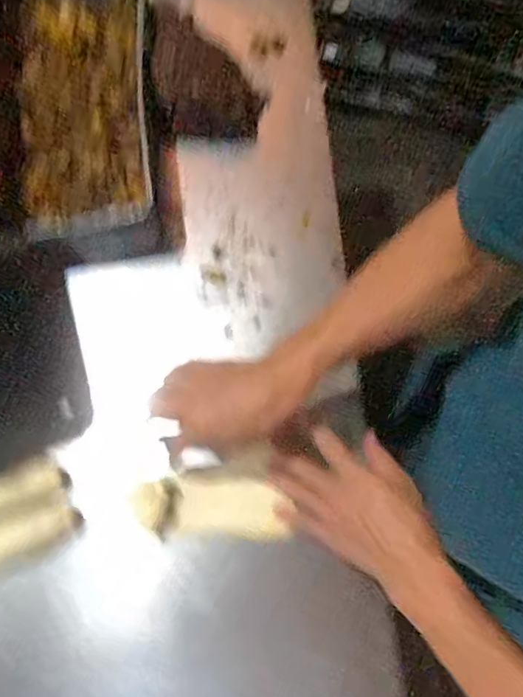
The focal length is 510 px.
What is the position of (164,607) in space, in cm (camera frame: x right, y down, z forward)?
(-9.6, 25.6, 47.9)

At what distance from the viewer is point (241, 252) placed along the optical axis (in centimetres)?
59.5

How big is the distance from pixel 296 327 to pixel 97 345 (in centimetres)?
22.0

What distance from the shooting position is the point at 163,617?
0.477 m

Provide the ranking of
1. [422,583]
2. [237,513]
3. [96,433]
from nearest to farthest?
[422,583] < [237,513] < [96,433]

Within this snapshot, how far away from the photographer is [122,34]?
2.175 feet

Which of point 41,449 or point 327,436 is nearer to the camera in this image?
point 327,436

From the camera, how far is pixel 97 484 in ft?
1.688

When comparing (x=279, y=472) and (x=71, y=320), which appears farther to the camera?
(x=71, y=320)

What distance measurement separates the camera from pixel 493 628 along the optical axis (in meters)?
0.350

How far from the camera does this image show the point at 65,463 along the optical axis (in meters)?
0.516

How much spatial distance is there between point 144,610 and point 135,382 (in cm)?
23.6

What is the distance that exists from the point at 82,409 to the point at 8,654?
24.6 cm

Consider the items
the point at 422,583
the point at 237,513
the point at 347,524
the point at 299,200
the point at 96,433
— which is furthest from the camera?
the point at 299,200

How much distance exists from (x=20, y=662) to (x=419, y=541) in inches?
15.39

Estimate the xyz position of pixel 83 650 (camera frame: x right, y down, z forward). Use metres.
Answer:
(-0.173, 0.294, 0.465)

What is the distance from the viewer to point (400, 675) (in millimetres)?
453

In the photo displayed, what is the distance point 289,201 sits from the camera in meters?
0.623

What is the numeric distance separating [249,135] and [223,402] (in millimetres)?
367

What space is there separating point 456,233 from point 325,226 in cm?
25.9

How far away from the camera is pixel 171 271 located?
586 millimetres

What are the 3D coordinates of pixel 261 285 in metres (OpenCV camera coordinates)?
(0.000, -0.067, 0.579)

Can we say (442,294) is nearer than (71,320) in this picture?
Yes
